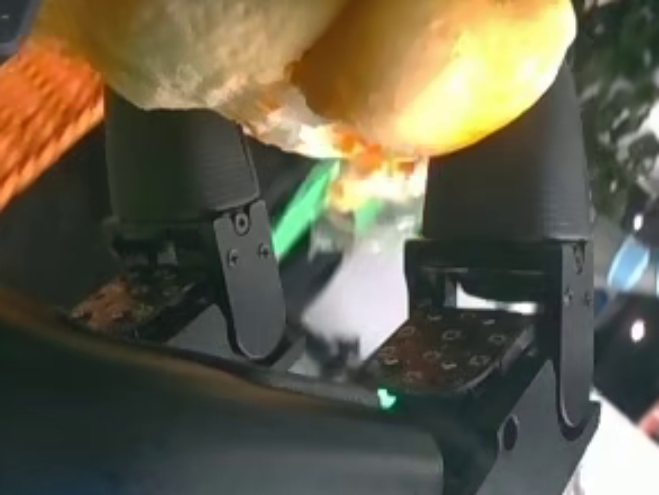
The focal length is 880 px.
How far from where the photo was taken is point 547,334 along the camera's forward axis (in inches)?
4.37

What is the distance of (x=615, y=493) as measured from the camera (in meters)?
1.966

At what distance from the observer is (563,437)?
111 mm

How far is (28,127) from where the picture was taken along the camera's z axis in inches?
16.68

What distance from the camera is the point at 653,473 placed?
6.553 ft

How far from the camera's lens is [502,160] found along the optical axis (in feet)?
0.363

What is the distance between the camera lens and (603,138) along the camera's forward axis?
429.1 centimetres

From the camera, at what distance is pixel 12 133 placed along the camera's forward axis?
423 millimetres

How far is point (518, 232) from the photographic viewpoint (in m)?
0.112
